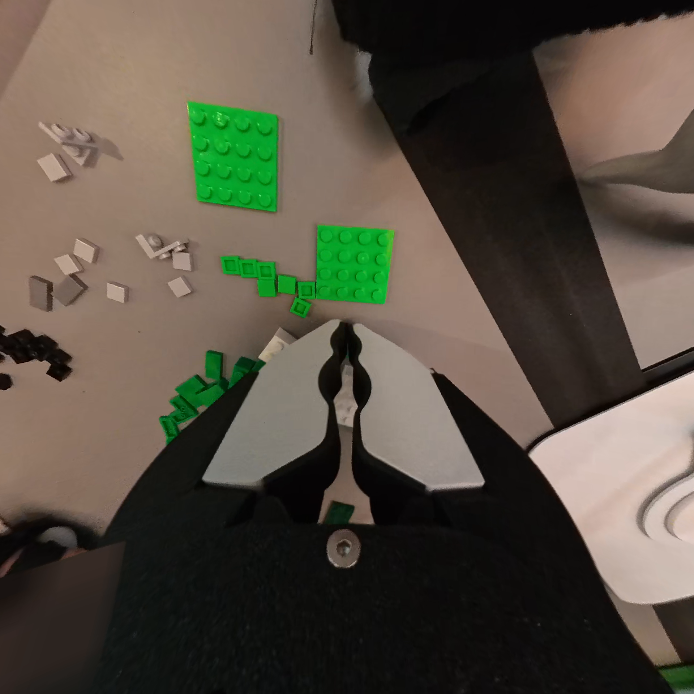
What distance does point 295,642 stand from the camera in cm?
4.0

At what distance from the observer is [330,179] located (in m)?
0.116

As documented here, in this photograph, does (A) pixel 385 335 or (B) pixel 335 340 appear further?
(A) pixel 385 335

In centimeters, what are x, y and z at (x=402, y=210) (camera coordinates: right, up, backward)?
(2.3, 5.6, -12.0)

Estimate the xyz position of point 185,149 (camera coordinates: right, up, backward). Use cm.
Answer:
(-6.3, 7.7, -11.3)

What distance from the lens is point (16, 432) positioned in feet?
0.617

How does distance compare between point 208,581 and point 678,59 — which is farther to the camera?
point 678,59

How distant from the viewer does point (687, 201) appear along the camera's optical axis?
0.373ft

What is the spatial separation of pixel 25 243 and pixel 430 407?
0.188 meters

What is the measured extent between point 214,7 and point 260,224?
66 mm

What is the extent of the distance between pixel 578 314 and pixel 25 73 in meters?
0.241

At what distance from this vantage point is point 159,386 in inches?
6.56

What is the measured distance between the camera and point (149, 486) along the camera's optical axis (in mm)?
62

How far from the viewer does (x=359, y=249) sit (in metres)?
0.125

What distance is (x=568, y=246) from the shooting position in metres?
0.123

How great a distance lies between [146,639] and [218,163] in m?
0.134

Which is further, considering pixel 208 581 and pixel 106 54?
pixel 106 54

